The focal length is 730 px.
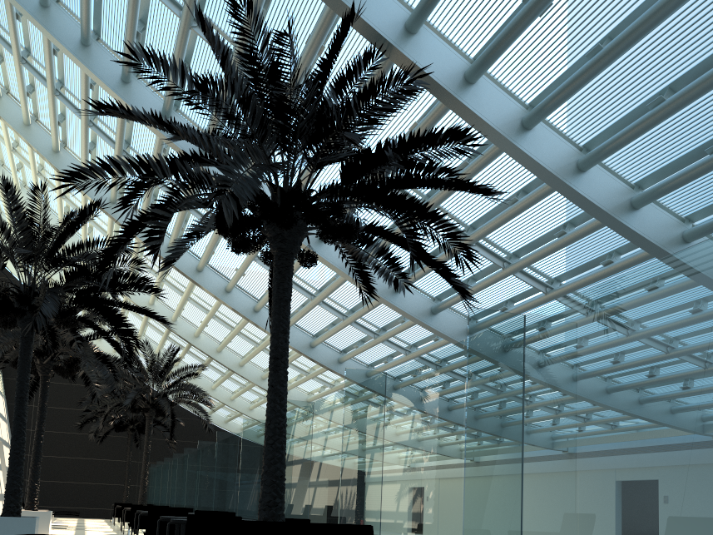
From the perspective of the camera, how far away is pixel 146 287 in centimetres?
1368

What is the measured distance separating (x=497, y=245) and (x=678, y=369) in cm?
912

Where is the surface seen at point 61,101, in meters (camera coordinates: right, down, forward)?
(-6.78, -3.73, 17.63)

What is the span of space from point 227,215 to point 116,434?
31986 mm

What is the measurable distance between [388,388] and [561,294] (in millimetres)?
5919

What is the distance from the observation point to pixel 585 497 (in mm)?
4777

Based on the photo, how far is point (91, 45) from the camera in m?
14.9

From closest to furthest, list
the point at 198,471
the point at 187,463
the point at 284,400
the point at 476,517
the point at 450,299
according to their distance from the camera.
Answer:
the point at 476,517 → the point at 284,400 → the point at 450,299 → the point at 198,471 → the point at 187,463

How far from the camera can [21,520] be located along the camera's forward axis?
11503mm

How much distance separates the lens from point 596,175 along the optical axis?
10.4m

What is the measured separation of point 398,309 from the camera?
1567 cm

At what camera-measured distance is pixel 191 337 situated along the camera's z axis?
26047 millimetres

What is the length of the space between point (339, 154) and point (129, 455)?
28.2 m

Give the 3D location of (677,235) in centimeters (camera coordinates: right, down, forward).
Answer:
(450, -41, 1063)

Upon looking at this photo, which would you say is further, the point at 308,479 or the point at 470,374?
the point at 308,479

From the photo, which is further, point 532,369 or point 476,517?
point 532,369

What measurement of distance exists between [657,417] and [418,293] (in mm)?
11557

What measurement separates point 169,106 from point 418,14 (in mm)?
6593

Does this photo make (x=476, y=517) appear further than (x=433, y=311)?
No

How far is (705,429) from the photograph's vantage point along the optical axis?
157 inches

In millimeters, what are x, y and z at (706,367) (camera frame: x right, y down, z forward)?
(1960, 556, 4086)

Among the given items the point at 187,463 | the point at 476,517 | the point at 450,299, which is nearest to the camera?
the point at 476,517

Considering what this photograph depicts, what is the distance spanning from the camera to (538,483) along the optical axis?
529cm
